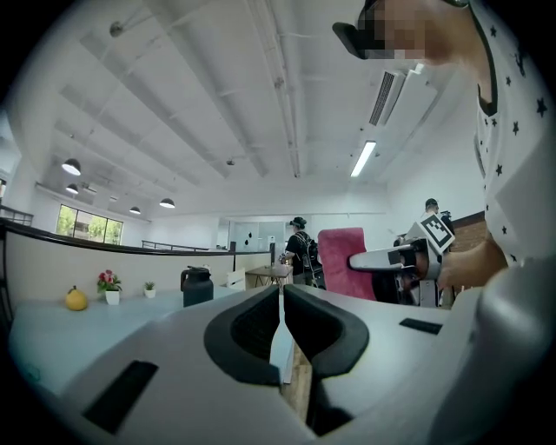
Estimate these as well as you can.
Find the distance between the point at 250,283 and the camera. Roughly 177.4 cm
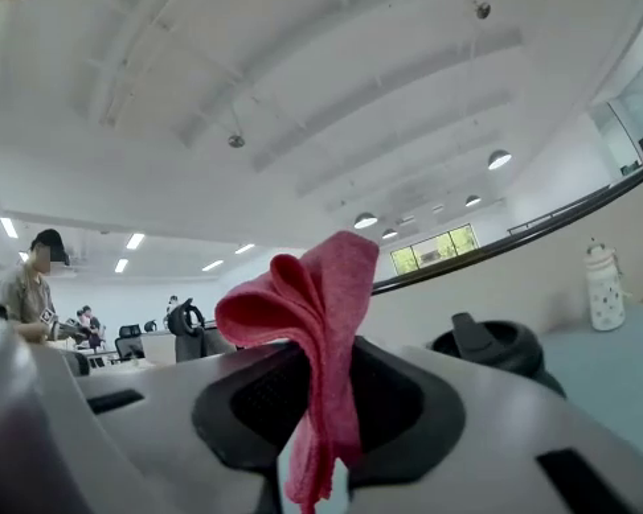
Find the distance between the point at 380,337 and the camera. Roughly 52.1 cm
